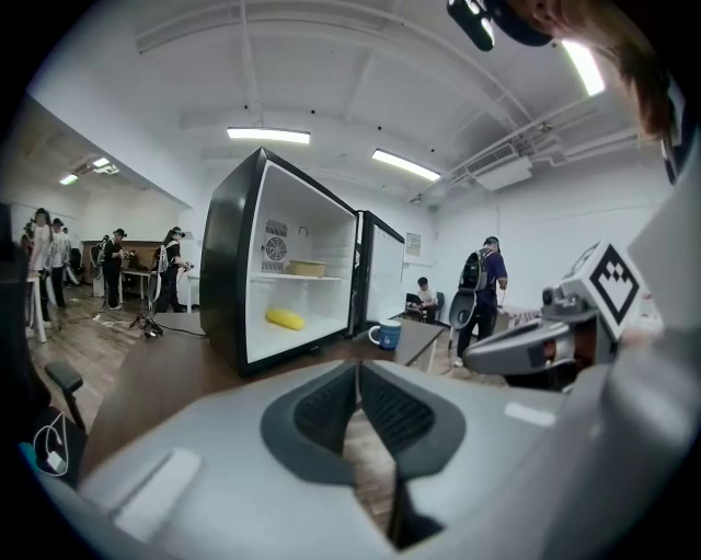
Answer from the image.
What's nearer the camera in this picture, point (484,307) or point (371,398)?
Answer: point (371,398)
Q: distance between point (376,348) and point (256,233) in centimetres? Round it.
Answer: approx. 56 cm
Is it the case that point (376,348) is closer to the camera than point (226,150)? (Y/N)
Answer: Y
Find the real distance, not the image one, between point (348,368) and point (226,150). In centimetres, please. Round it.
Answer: approx. 433 cm
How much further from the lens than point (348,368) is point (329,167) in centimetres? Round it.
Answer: approx. 308 cm
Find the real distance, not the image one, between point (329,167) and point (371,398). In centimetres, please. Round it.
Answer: approx. 400 cm
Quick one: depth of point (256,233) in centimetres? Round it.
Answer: approx. 49 cm
